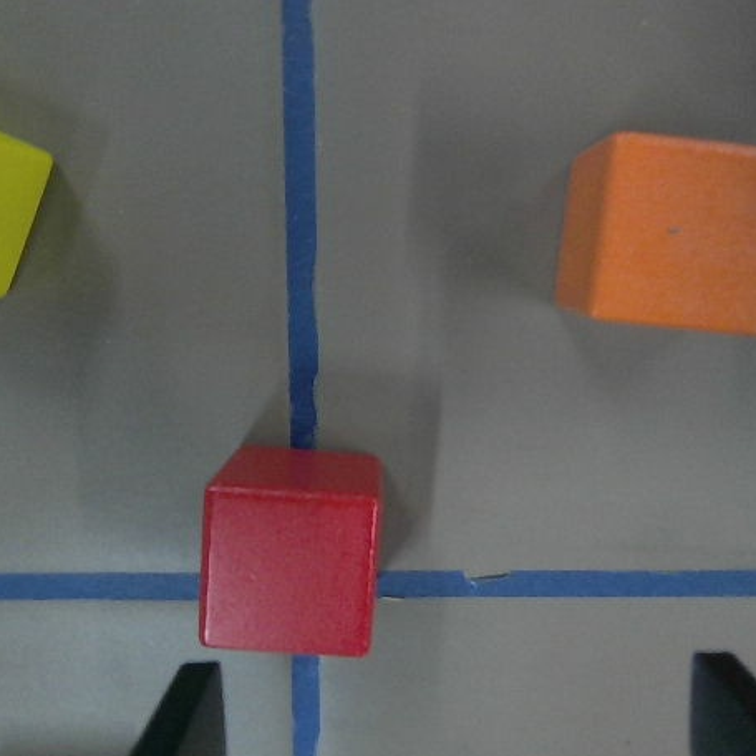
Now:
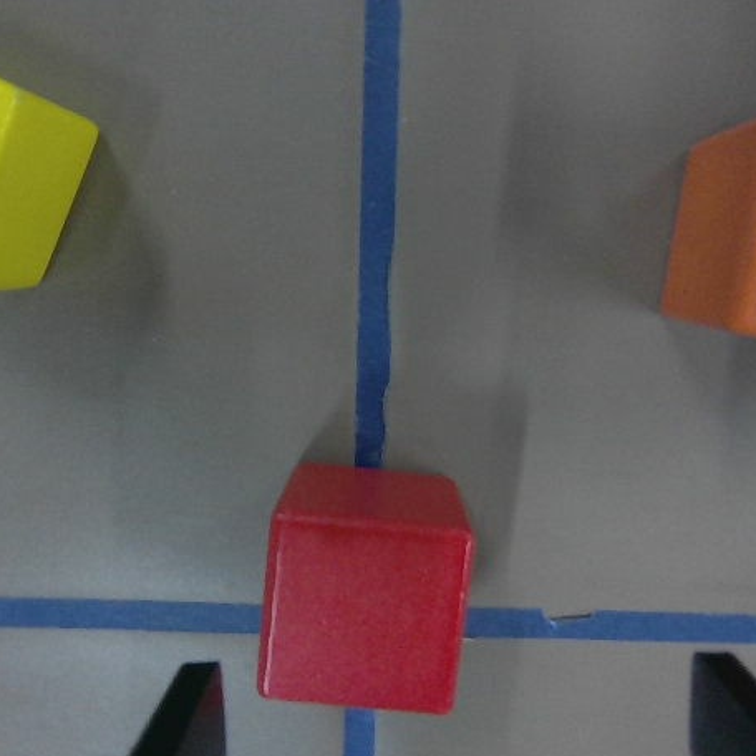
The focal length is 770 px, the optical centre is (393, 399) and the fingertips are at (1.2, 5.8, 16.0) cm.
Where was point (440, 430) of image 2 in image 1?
[365, 413]
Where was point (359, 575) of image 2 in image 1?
[282, 537]
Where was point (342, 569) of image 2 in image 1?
[267, 532]
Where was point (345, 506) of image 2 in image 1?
[269, 478]
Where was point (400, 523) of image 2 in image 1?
[316, 491]
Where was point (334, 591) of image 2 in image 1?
[260, 551]
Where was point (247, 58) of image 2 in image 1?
[181, 92]
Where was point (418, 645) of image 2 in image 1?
[336, 596]
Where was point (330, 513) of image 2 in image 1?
[256, 484]
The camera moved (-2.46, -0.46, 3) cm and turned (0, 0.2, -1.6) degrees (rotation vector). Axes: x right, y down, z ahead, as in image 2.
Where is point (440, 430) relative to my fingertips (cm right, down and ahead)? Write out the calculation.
Same point in image 1: (365, 413)
Lens distortion: small
Corrected for the turn = (365, 413) rotated by (0, -0.2, 1.6) degrees = (362, 412)
Disparity in x = 362 - 440 = -78 px
Pixels from centre = 362 - 393 = -31 px
Depth = (focal length · move right - pixels from centre · move ahead) / disparity = (770 · (-2.46) - (-31) · 3) / (-78) = (-1894.2 - (-93)) / (-78) = -1801.2 / (-78) = 23.1 cm
Right of the camera = (x - centre x) · depth / focal length = (440 - 393) · 23.1 / 770 = 1.4 cm
Down from the camera = (y - centre y) · depth / focal length = (430 - 399) · 23.1 / 770 = 0.9 cm
From the fingertips = (right, down, depth) - fingertips = (1.4, 0.9, 23.1) - (1.2, 5.8, 16.0) = (0.2, -4.9, 7.1) cm
Would closing now pinch that exact spot? no
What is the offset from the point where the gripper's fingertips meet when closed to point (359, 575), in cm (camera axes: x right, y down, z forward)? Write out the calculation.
Same point in image 1: (282, 537)
Lens distortion: small
Corrected for the turn = (282, 537) rotated by (0, -0.2, 1.6) degrees = (275, 534)
Disparity in x = 275 - 359 = -84 px
Pixels from centre = 275 - 393 = -118 px
Depth = (focal length · move right - pixels from centre · move ahead) / disparity = (770 · (-2.46) - (-118) · 3) / (-84) = (-1894.2 - (-354)) / (-84) = -1540.2 / (-84) = 18.3 cm
Right of the camera = (x - centre x) · depth / focal length = (359 - 393) · 18.3 / 770 = -0.8 cm
Down from the camera = (y - centre y) · depth / focal length = (575 - 399) · 18.3 / 770 = 4.2 cm
From the fingertips = (right, down, depth) - fingertips = (-0.8, 4.2, 18.3) - (1.2, 5.8, 16.0) = (-2.0, -1.6, 2.3) cm
Would closing now pinch that exact spot? no
